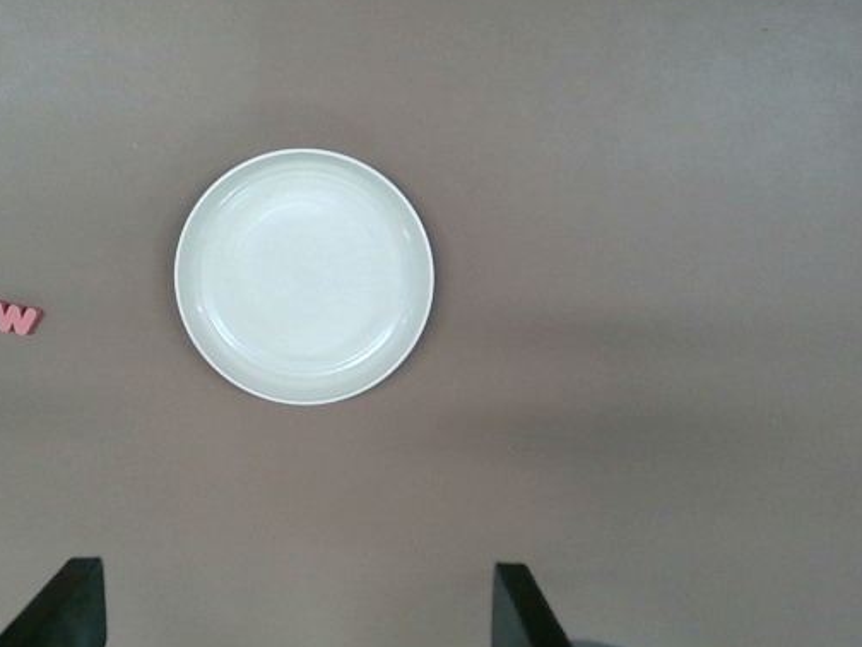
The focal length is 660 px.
TCP lateral offset to the plate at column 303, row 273 (cm; positive means right):
-2.1
camera-to-plate distance (cm):
52.5
Wrist image vertical direction from the tool axis for the plate:
up
